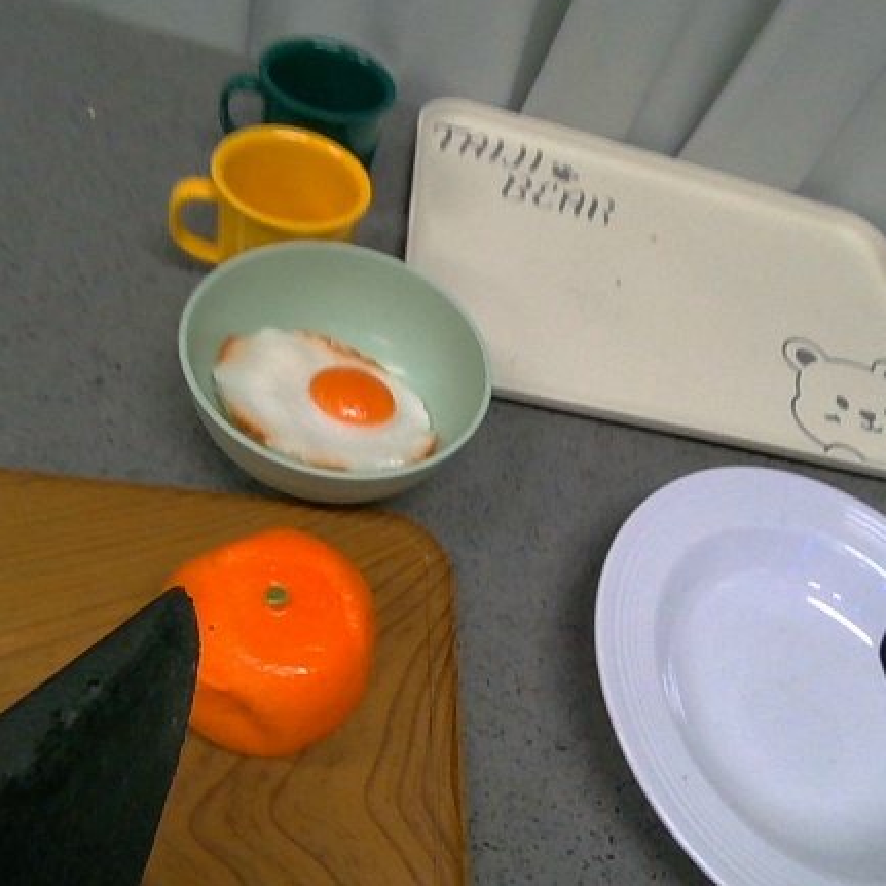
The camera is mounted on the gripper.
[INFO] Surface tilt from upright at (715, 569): 49°
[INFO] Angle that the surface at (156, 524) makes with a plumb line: 89°
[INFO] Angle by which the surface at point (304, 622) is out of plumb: 80°
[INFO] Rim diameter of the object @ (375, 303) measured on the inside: 129 mm
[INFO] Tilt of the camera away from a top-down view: 42°
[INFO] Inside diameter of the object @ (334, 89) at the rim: 70 mm
